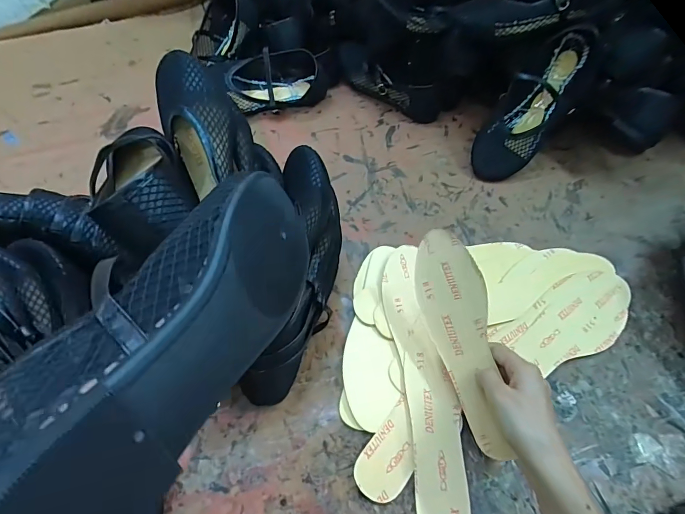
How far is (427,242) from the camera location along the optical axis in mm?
449

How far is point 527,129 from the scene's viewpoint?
61.4cm

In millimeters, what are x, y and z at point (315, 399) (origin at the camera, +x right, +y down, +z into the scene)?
(-31, 164, 451)

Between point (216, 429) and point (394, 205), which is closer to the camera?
point (216, 429)

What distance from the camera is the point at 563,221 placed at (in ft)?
1.921

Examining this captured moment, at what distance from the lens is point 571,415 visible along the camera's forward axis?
17.14 inches

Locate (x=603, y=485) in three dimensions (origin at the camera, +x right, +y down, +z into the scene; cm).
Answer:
(26.5, 23.2, 39.7)

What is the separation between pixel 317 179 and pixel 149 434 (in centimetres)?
32.4

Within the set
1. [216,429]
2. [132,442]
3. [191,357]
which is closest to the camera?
[132,442]

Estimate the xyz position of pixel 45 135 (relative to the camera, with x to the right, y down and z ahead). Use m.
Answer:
(-0.536, -0.219, 0.706)

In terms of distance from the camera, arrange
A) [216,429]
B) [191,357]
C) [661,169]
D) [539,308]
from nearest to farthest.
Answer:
[191,357] → [216,429] → [539,308] → [661,169]

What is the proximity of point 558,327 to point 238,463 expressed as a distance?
15.99 inches

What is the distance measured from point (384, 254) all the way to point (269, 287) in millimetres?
317

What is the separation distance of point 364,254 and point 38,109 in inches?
27.38

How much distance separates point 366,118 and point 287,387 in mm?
486

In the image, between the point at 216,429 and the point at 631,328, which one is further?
the point at 631,328

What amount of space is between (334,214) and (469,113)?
1.351 ft

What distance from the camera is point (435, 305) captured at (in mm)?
436

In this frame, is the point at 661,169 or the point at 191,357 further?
the point at 661,169

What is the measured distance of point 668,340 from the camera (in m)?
0.480

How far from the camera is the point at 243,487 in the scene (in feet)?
1.342

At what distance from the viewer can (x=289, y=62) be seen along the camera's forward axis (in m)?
0.720

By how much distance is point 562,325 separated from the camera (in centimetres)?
48.6
